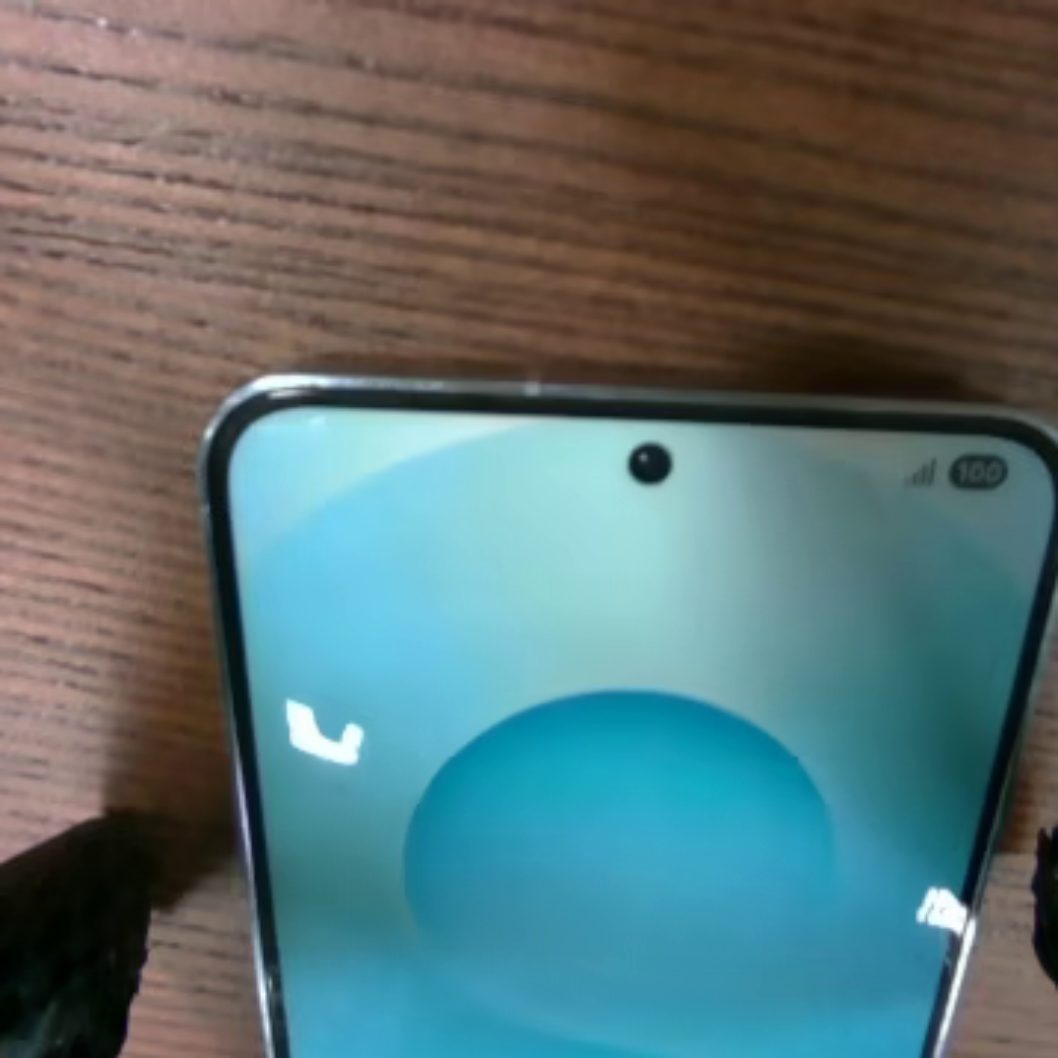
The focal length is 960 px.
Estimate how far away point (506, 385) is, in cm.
8.2
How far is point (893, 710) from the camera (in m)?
0.09
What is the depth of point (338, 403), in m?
0.08
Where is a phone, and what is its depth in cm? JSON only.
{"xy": [639, 622], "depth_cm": 8.6}
